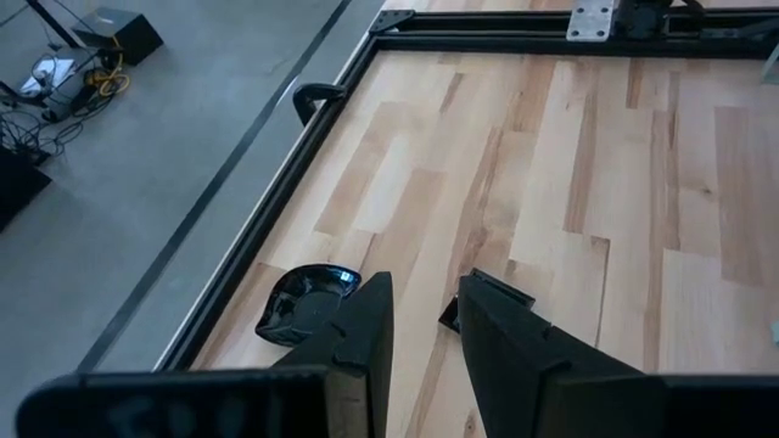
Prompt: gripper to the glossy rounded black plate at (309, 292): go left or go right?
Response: left

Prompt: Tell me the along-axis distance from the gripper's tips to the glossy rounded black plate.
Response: 0.248 m

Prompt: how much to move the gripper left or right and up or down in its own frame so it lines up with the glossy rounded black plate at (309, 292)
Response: left: 0.094 m, then down: 0.144 m

